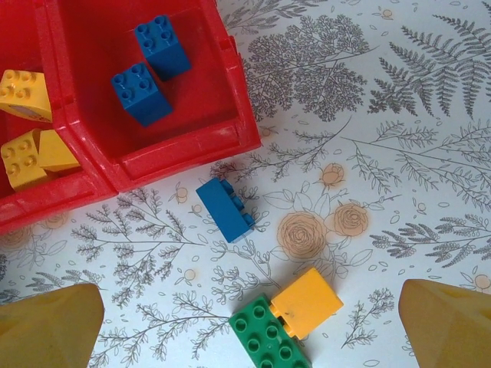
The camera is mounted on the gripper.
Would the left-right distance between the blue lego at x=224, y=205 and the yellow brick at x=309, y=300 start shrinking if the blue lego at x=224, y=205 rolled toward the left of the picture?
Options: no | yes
no
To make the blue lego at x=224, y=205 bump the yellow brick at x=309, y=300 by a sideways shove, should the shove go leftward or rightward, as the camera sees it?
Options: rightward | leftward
rightward
